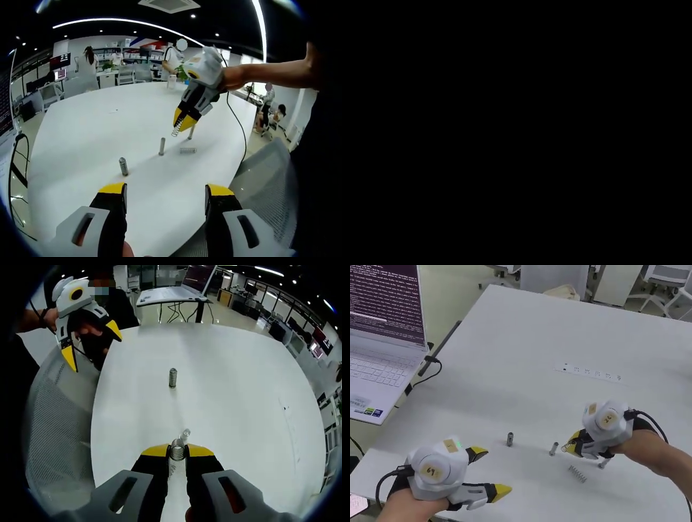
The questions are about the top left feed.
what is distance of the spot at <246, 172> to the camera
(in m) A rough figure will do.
About 0.31 meters.
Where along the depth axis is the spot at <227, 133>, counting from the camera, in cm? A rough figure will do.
About 50 centimeters.
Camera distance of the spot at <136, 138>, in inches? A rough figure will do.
About 15 inches.
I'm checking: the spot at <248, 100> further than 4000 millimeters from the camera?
No.
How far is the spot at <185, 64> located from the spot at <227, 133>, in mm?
About 418 millimeters.
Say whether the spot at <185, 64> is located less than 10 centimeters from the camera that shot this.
No.
